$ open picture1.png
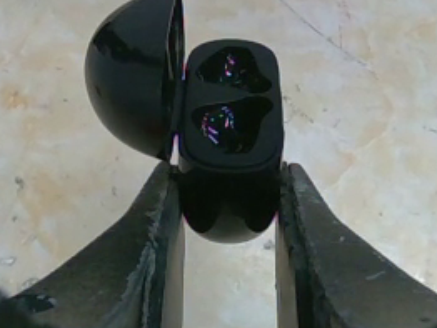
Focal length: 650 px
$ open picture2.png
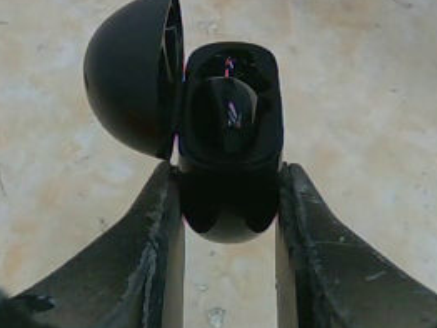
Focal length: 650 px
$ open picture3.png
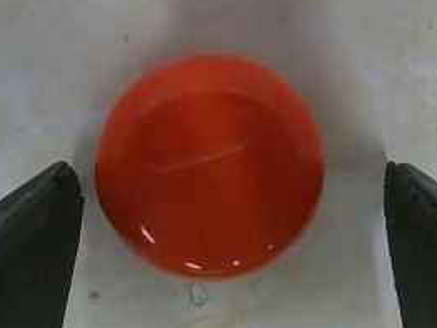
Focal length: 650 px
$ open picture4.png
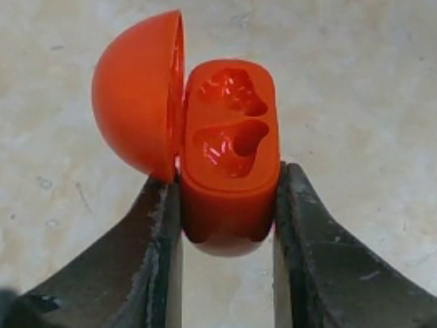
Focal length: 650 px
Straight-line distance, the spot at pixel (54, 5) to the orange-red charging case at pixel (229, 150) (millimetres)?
324

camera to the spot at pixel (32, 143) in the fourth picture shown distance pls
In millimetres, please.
384

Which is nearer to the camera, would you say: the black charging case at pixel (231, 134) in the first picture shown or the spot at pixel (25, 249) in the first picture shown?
black charging case at pixel (231, 134) in the first picture shown

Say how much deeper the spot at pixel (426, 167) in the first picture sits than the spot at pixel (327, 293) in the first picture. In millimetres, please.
187

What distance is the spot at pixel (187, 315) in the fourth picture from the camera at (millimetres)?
338

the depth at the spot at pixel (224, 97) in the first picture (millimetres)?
131

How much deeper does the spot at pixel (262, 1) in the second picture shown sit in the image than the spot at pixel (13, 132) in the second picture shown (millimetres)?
64

